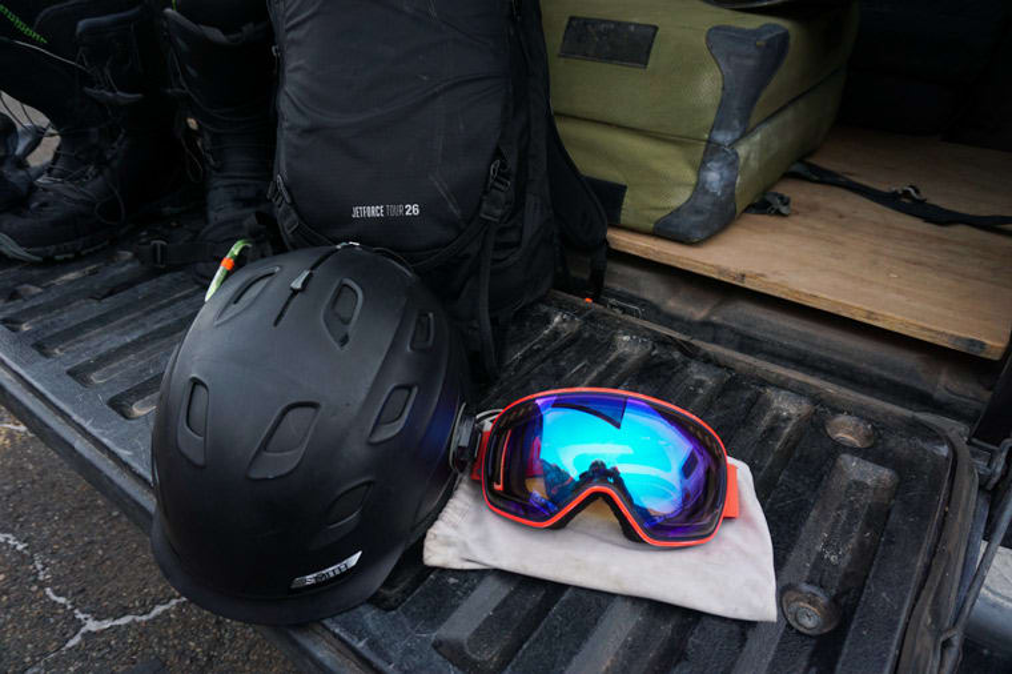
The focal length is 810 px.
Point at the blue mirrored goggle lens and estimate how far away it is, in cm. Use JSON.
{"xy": [610, 458], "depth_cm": 57.7}
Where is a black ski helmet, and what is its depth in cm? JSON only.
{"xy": [304, 434], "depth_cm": 50.5}
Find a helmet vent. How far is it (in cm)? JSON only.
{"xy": [193, 422], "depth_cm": 51.5}
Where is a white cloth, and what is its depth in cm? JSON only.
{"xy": [617, 556], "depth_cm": 56.1}
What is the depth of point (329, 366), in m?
0.52
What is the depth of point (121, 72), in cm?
97.2
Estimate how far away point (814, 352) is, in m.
0.77
